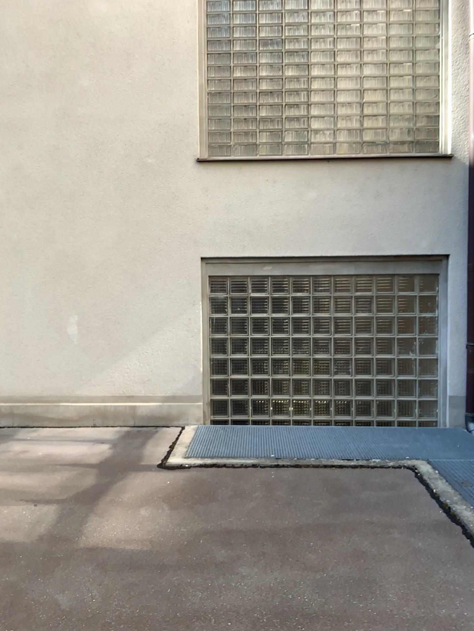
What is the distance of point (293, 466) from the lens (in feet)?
13.5

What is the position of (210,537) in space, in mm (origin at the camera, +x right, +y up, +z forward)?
(-156, -1244, 2945)

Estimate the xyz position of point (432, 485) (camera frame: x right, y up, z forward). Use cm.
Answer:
(133, -118, 362)

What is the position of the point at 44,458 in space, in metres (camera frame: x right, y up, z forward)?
(-1.56, -1.17, 4.27)

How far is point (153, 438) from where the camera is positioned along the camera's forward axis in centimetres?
480

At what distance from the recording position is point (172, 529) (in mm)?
3041

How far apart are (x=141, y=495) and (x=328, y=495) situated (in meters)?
1.25

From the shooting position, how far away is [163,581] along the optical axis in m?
2.51

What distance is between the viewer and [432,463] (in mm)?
4059

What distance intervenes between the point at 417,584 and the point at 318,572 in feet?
1.49

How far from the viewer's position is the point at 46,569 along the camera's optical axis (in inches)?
103

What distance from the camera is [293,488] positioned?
3.66 m

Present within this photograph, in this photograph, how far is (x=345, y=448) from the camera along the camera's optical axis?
4.47 m

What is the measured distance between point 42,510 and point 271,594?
1.66 meters

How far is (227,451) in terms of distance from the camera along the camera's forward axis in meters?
4.45
